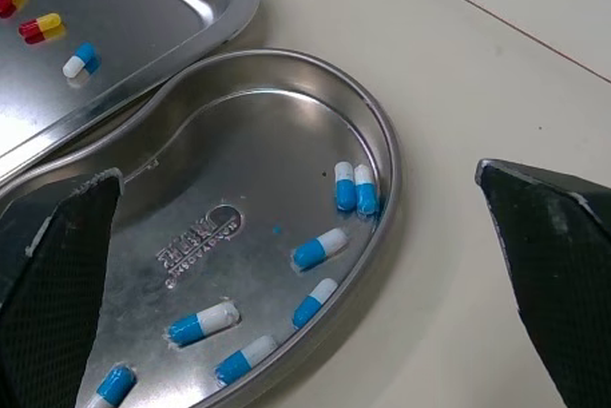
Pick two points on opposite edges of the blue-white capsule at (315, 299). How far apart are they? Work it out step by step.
Real size ≈ 2.0 cm
Opposite edges: (293, 325), (333, 279)
Size in pixels = √((333 − 293)² + (325 − 279)²) = 61 px
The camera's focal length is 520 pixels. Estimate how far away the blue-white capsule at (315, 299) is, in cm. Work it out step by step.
Depth = focal length × real size ÷ size in pixels = 520 × 2.0 ÷ 61 = 17.0 cm
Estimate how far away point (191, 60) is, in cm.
22.9
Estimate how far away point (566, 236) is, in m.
0.07
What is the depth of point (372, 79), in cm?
23.8
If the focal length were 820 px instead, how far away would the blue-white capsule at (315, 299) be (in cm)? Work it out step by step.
Depth = focal length × real size ÷ size in pixels = 820 × 2.0 ÷ 61 = 26.9 cm
